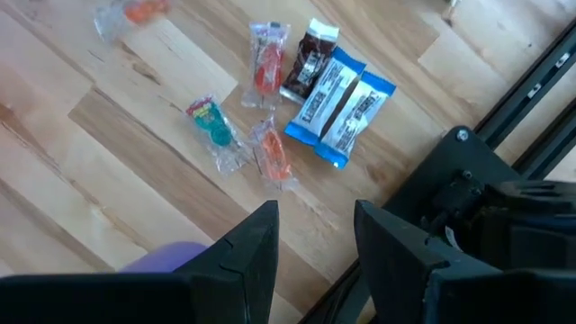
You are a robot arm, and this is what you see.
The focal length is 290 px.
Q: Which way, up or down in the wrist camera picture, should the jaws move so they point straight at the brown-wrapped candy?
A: up
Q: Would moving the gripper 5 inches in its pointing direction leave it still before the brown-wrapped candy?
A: yes
